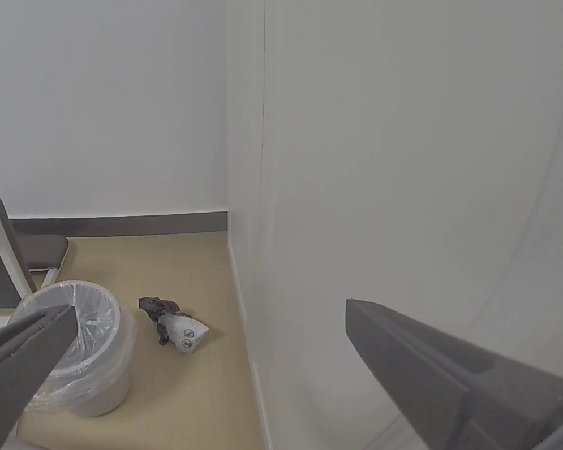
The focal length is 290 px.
Would you say the spot at pixel x=424, y=159 or the spot at pixel x=29, y=243 is farther from the camera? Tell me briefly. Answer: The farther one is the spot at pixel x=29, y=243.
So how far away from us is the spot at pixel x=360, y=243 in this picture? Give it in m. Tell me briefly. Answer: The depth is 0.221 m.
What is the true 3D distance from the spot at pixel x=360, y=243 to the spot at pixel x=424, y=159? Give it in m. Tell me briefly. Answer: Roughly 0.086 m in a straight line.
